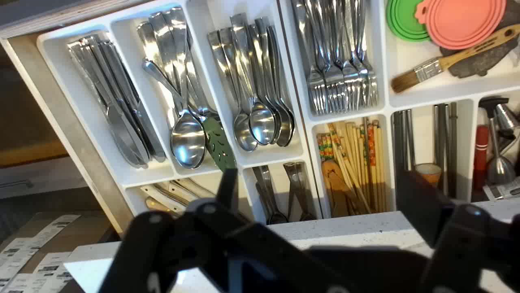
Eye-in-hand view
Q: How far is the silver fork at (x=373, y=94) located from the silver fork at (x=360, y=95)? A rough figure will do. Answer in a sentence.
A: I get 17mm.
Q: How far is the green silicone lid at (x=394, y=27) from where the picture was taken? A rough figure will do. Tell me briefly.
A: Depth: 408mm.
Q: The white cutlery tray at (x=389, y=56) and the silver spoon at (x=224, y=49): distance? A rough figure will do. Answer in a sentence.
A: It comes to 241mm.
